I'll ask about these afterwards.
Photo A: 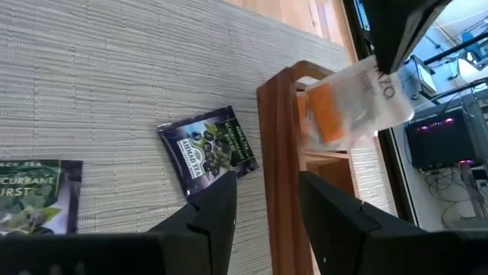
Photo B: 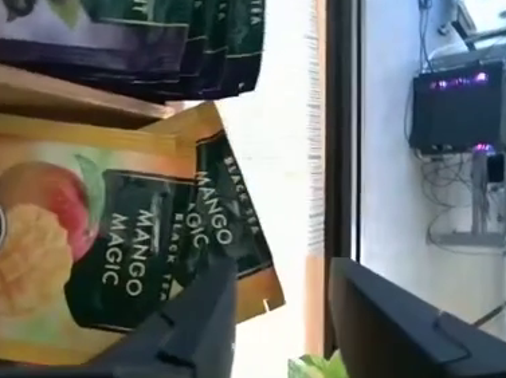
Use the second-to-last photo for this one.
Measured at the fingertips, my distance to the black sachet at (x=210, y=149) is 11.6 centimeters.
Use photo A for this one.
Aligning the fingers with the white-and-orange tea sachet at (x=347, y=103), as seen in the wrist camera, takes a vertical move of 0.6 centimeters up.
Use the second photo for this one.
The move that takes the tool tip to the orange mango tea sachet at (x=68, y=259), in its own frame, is 5.8 centimeters to the left, 0.2 centimeters up and 0.4 centimeters forward.
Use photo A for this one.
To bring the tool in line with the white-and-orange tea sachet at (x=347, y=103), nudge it right.
